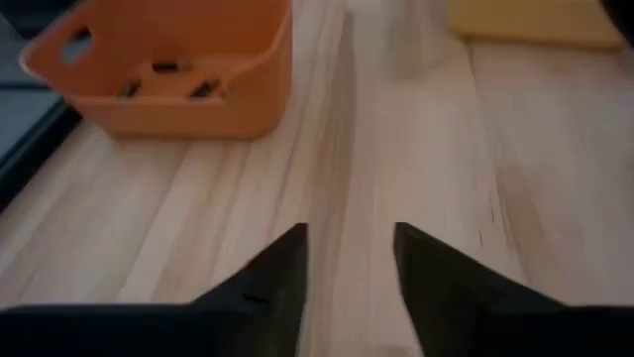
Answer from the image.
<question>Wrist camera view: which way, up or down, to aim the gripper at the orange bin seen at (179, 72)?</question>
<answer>up</answer>
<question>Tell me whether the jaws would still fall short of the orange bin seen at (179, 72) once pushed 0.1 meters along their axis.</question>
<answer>yes</answer>
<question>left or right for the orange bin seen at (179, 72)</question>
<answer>left</answer>
